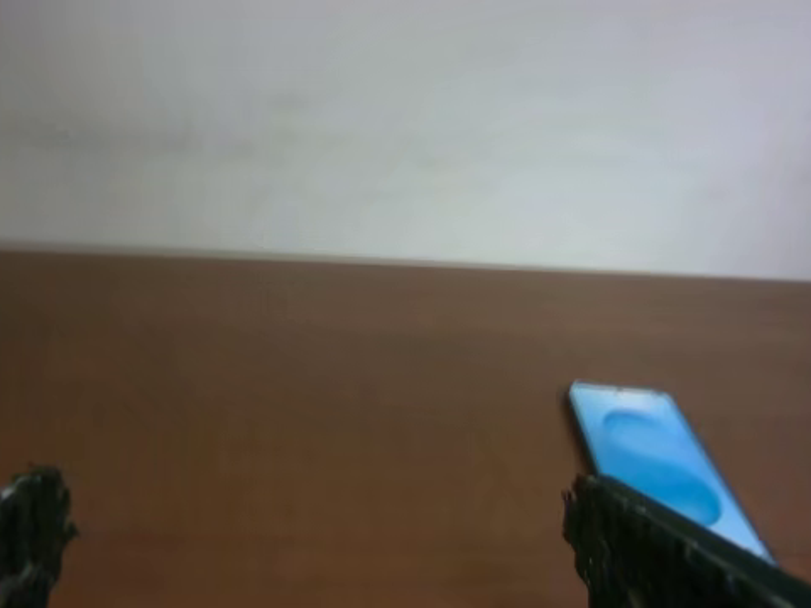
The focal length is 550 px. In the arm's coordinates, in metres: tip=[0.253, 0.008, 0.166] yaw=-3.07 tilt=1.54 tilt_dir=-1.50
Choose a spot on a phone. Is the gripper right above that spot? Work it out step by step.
Phone: at (647, 453)
Spot straight below the gripper: below the picture
Gap right in the picture ≈ 0.218 m
Gap up in the picture ≈ 0.205 m
Picture right, in the arm's axes = (cos(yaw), sin(yaw)) = (cos(-3.07), sin(-3.07)) = (-0.997, -0.072)
Picture up, in the arm's axes = (-sin(yaw), cos(yaw)) = (0.072, -0.997)
Move = gap right * picture right + gap up * picture up = 0.218 * (-0.997, -0.072) + 0.205 * (0.072, -0.997) = (-0.203, -0.220) m
New position = tip + move = (0.253, 0.008) + (-0.203, -0.220) = (0.050, -0.212) m
Length of the move = sqrt((-0.203)^2 + (-0.220)^2) = 0.299 m
Lined up (within 0.02 m)? 0.299 >= 0.02, so no
